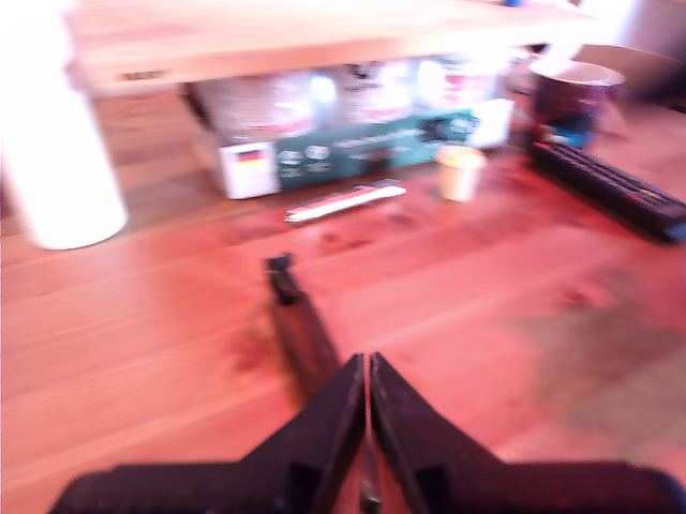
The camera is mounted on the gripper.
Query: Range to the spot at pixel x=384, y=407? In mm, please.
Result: 100 mm
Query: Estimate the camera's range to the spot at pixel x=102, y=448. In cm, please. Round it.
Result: 25 cm
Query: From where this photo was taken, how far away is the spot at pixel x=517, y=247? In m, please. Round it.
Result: 0.40 m
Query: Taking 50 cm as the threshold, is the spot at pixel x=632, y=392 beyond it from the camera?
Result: No
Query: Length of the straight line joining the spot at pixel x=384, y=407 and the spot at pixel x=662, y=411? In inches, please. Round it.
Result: 10 in
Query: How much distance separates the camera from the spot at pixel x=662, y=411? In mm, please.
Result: 271 mm
